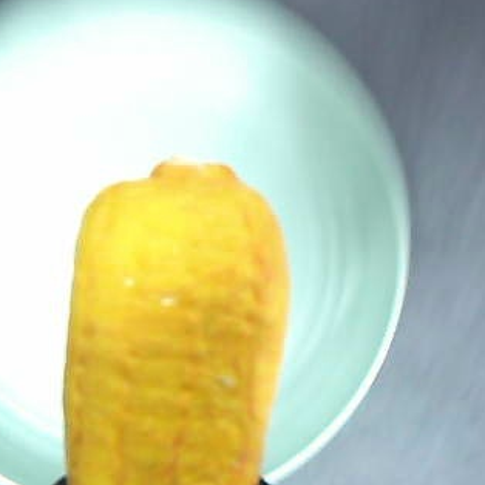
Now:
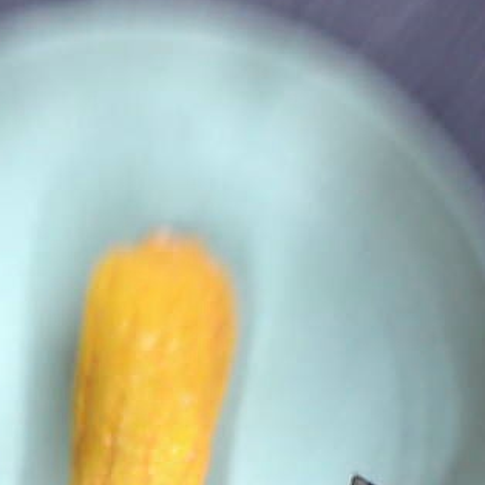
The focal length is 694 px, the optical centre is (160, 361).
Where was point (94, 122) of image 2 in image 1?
[115, 37]
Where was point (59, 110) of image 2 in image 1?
[88, 27]
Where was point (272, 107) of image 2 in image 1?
[251, 35]
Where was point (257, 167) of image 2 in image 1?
[236, 80]
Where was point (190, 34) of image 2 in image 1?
out of view
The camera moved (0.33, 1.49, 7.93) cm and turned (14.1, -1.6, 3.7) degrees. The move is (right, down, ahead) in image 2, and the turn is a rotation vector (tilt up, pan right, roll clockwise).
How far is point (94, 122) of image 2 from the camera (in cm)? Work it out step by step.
In image 1: (115, 37)
Lens distortion: small
Without the rotation = (115, 37) rotated by (-14.1, 1.6, -3.7) degrees = (123, 230)
Parallax in y = 230 - 122 = 108 px
Pixels from centre = 230 - 361 = -131 px
Depth = (focal length × move down - pixels from centre × move ahead) / parallax = (694 × 1.49 - (-131) × 7.93) / 108 = (1034.06 - (-1038.83)) / 108 = 2072.89 / 108 = 19.2 cm
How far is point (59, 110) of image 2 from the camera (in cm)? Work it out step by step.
In image 1: (88, 27)
Lens distortion: small
Without the rotation = (88, 27) rotated by (-14.1, 1.6, -3.7) degrees = (98, 223)
Parallax in y = 223 - 110 = 113 px
Pixels from centre = 223 - 361 = -138 px
Depth = (focal length × move down - pixels from centre × move ahead) / parallax = (694 × 1.49 - (-138) × 7.93) / 113 = (1034.06 - (-1094.34)) / 113 = 2128.4 / 113 = 18.8 cm
